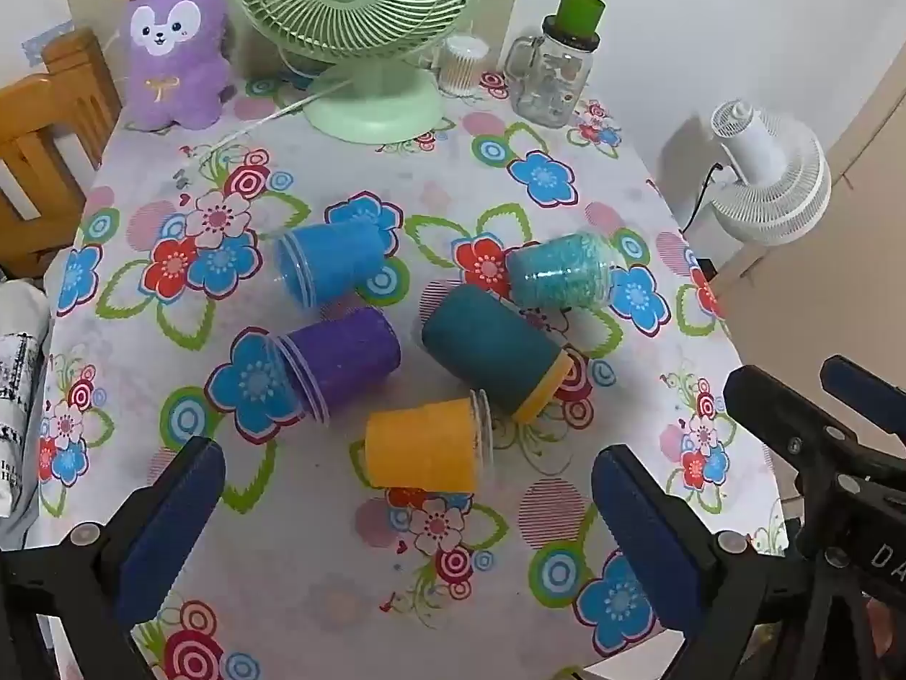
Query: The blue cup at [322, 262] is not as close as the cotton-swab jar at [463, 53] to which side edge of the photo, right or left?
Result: right
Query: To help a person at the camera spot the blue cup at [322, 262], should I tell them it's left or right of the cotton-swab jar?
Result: left
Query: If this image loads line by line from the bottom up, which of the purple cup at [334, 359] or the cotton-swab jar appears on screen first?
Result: the purple cup
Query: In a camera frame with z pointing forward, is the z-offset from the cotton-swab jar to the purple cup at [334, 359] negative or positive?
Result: negative
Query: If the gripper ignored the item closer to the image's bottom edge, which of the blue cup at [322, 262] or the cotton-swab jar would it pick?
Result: the cotton-swab jar
